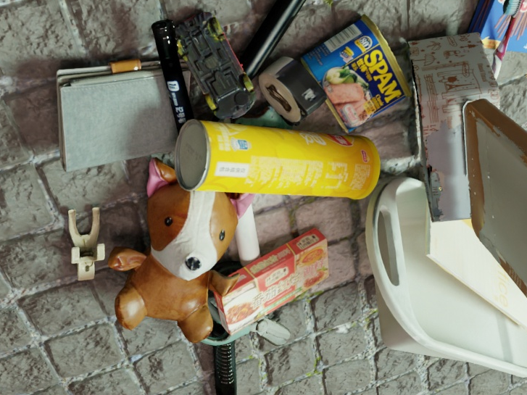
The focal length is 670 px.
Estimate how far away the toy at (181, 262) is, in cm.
72.7
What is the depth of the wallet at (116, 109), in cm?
65.3
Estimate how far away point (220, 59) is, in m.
0.63
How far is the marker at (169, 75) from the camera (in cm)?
63.7
